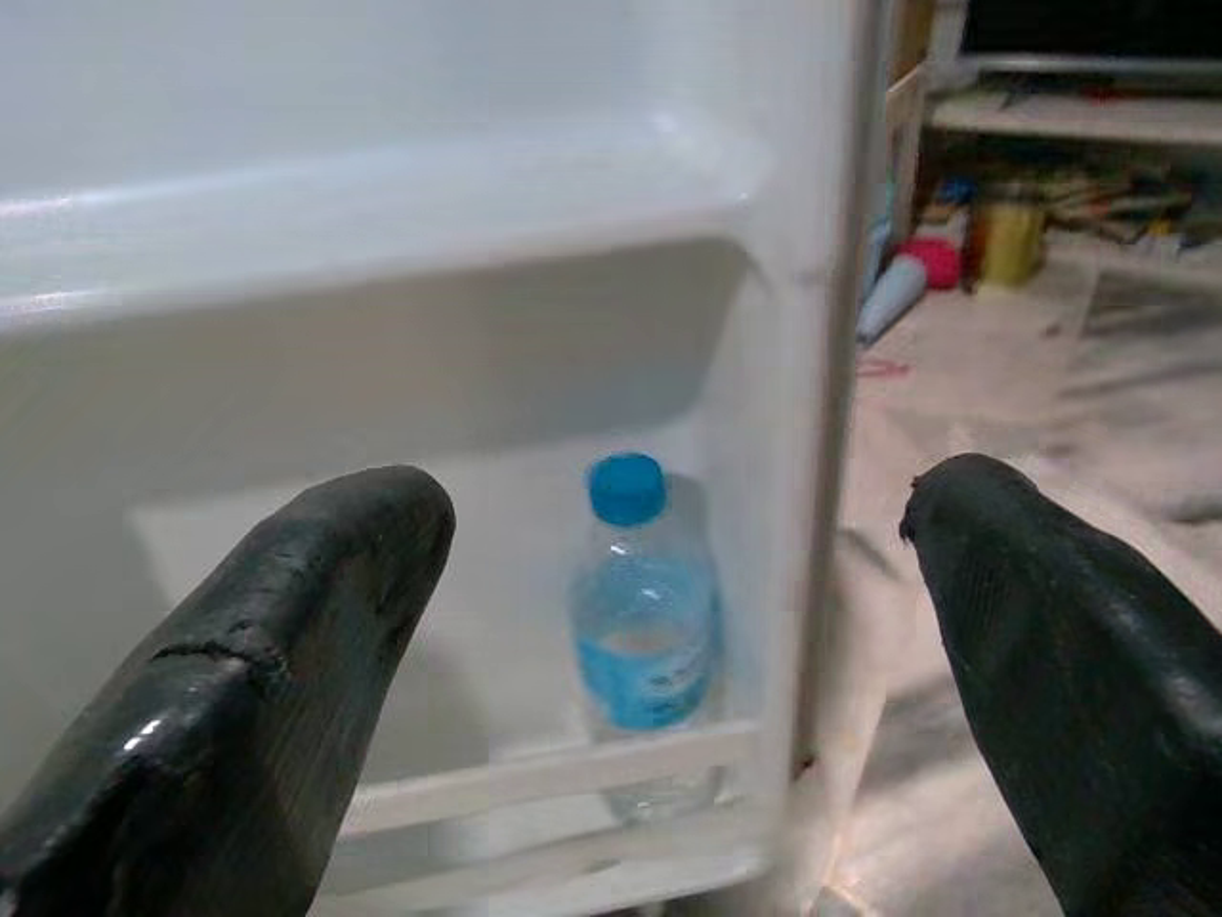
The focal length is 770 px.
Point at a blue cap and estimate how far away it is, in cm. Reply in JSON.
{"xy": [625, 482], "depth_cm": 29.2}
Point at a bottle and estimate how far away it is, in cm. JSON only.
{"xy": [642, 602], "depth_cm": 31.5}
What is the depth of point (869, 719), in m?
0.83
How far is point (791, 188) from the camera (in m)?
0.19
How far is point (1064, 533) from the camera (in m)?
0.07
